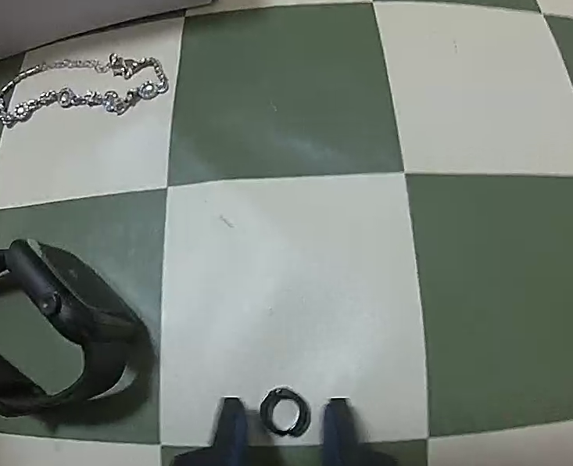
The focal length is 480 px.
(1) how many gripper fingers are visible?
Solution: two
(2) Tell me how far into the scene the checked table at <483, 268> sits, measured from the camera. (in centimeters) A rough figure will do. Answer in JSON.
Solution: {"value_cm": 14}
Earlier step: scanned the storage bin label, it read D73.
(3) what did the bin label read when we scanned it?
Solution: The bin label read D73.
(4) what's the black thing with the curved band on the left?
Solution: It looks like a black smartwatch or fitness band.
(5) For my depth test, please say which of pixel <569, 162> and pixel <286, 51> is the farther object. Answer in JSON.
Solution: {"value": "pixel <286, 51>"}
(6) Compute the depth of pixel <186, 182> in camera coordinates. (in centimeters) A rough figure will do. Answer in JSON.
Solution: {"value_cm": 16}
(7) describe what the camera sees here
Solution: A green and white checked surface with a silver bracelet at the top left, a black watch-like band on the left, and a small dark ring between the gripper's fingertips at the bottom.
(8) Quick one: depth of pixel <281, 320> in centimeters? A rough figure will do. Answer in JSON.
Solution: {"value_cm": 14}
